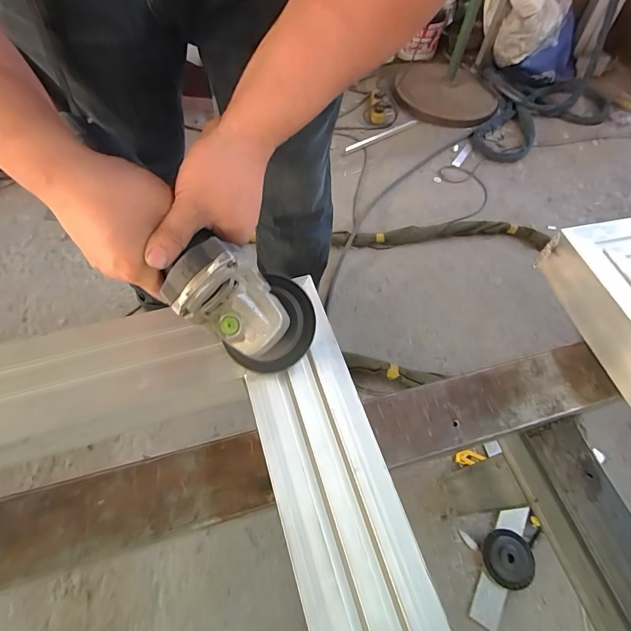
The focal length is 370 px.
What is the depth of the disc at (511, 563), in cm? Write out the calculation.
Edges: (508, 529), (508, 589)
Physical size ≈ 11.5 cm
Size in pixels = 589 − 529 = 60 px
Depth = focal length × physical size / size in pixels = 370 × 11.5 / 60 = 70.9 cm
